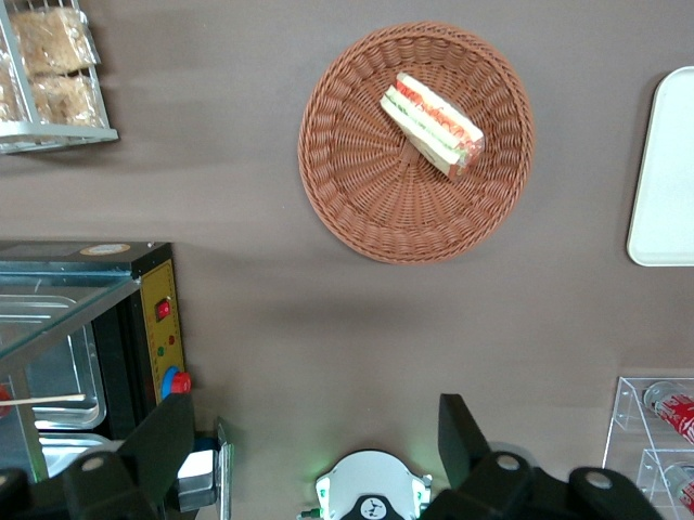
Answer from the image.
Question: What distance is the spot at pixel <246, 440> from the camera at in cm? Answer in JSON.
Answer: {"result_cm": 72.1}

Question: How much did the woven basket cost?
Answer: The photo doesn't show a price, so I can't tell what it cost.

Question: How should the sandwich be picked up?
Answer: Grip it gently by its sides so the soft bread and filling aren't squashed.

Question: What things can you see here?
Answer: Wicker basket, sandwich, white tray, bagged bread in a rack, oven-like appliance, red-labelled bottles in a clear holder, black gripper parts

Question: How far off is the round brown wicker basket near <358, 206> from whoever took this picture in cm? Answer in JSON.
Answer: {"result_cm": 58.8}

Question: Which sits closer to the camera, the spot at pixel <370, 238> or the sandwich near <433, 125>, in this frame? Answer in JSON.
Answer: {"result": "sandwich near <433, 125>"}

